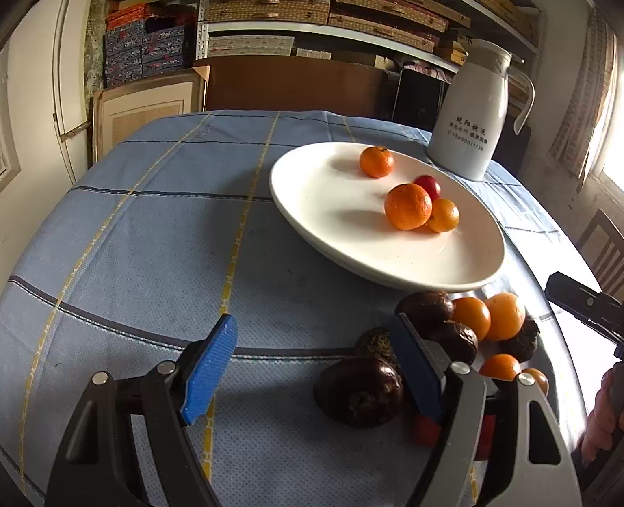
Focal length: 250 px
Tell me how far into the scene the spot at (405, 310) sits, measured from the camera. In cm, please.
14.7 cm.

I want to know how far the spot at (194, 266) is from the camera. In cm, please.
18.3 cm.

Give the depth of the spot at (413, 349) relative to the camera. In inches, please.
3.5 in.

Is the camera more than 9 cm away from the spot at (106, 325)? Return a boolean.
True

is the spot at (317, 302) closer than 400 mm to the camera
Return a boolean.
True

